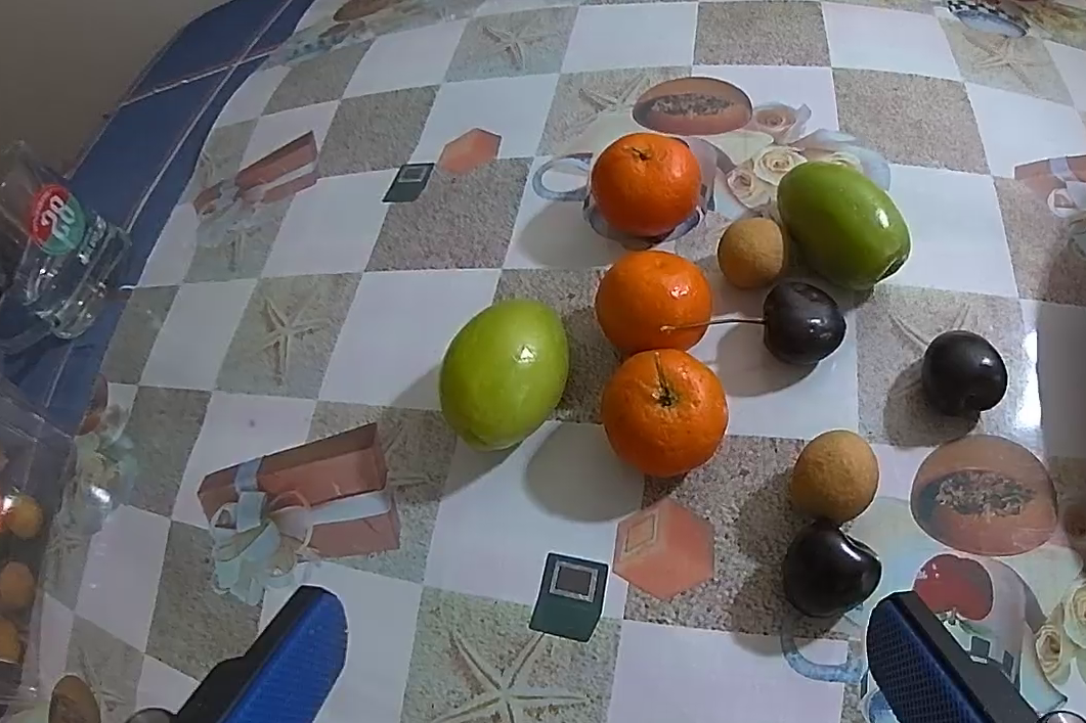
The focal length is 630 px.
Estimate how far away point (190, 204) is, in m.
0.311
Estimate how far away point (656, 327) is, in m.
0.184
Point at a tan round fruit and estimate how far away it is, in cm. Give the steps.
Position in the image: (837, 473)
Opposite edges: (822, 517), (851, 431)
Size in the image = √((851 − 822)² + (517 − 431)²) = 91 px
Actual size ≈ 2.5 cm
Distance from the camera = focal length × actual size ÷ size in the image = 630 × 2.5 ÷ 91 = 17.3 cm
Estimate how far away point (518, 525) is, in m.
0.194
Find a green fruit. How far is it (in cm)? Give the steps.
Position in the image: (502, 381)
Opposite edges: (451, 426), (559, 319)
Size in the image = √((559 − 451)² + (426 − 319)²) = 152 px
Actual size ≈ 4.7 cm
Distance from the camera = focal length × actual size ÷ size in the image = 630 × 4.7 ÷ 152 = 19.5 cm
